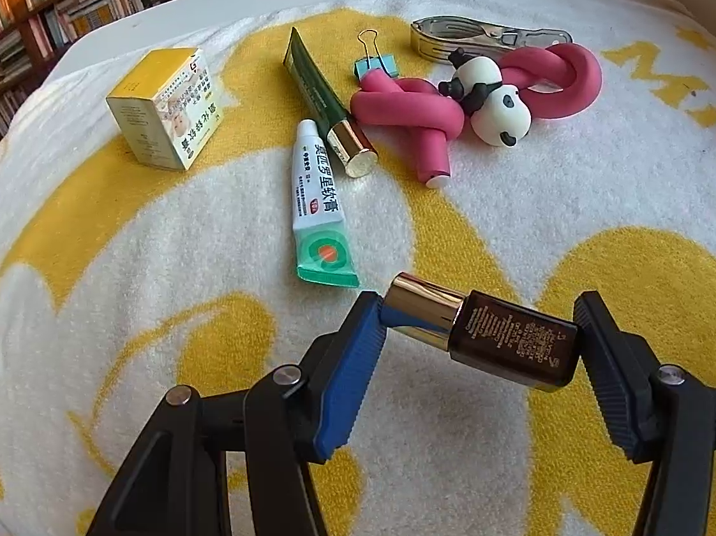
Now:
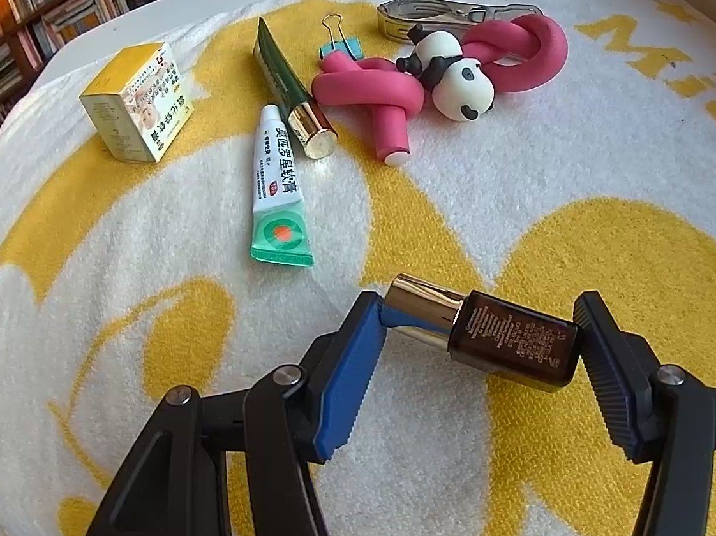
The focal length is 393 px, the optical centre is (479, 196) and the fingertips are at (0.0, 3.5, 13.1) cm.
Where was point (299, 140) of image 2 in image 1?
[338, 157]
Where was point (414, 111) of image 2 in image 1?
[454, 134]
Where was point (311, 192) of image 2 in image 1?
[352, 212]
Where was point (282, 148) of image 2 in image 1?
[322, 166]
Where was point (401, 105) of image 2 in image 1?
[442, 129]
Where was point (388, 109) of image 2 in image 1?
[429, 132]
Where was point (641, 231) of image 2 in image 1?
[666, 259]
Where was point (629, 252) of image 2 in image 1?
[656, 279]
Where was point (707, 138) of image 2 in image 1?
out of view
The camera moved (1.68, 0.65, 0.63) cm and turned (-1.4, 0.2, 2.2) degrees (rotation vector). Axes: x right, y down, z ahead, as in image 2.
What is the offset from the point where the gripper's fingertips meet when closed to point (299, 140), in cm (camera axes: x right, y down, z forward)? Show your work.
Same point in image 1: (338, 157)
Lens distortion: too large to triangulate
Depth by eye ≈ 16.8 cm
Right of the camera ≈ -8.4 cm
Down from the camera ≈ -2.6 cm
From the fingertips = (right, down, depth) - fingertips = (-8.4, -2.6, 16.8) - (0.0, 3.5, 13.1) = (-8.4, -6.1, 3.7) cm
Between the fingers? no
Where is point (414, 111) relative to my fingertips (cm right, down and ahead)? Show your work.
Same point in image 1: (454, 134)
Lens distortion: small
With the camera's turn undone = (454, 134) rotated by (1.4, -0.2, -2.2) degrees = (450, 125)
Disparity in x = 450 - 414 = 36 px
Pixels from centre = 450 - 479 = -29 px
Depth = (focal length * move right - pixels from centre * move ahead) / disparity = (393 * 1.68 - (-29) * 0.63) / 36 = (660.24 - (-18.27)) / 36 = 678.51 / 36 = 18.8 cm
Right of the camera ≈ -3.2 cm
Down from the camera ≈ -4.2 cm
From the fingertips = (right, down, depth) - fingertips = (-3.2, -4.2, 18.8) - (0.0, 3.5, 13.1) = (-3.2, -7.7, 5.7) cm
Between the fingers? no
